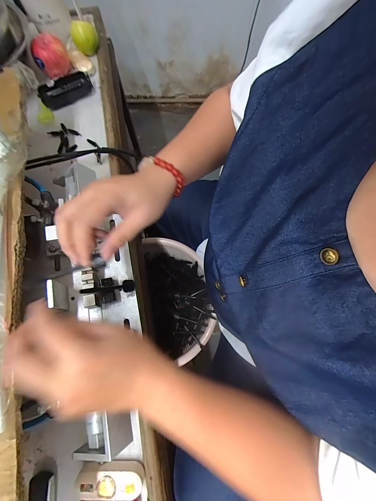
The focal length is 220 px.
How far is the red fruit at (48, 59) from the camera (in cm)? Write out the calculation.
Edge pixels: (40, 33), (59, 78)
Real size ~ 10.5 cm
Size in the image = sqrt((59 - 40)**2 + (78 - 33)**2) = 49 px
Distance from the camera = focal length * real size / size in the image = 220 * 10.5 / 49 = 47.1 cm
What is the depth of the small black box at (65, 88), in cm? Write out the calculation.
Edge pixels: (41, 101), (91, 82)
Real size ~ 11.7 cm
Size in the image = sqrt((91 - 41)**2 + (101 - 82)**2) = 53 px
Distance from the camera = focal length * real size / size in the image = 220 * 11.7 / 53 = 48.6 cm
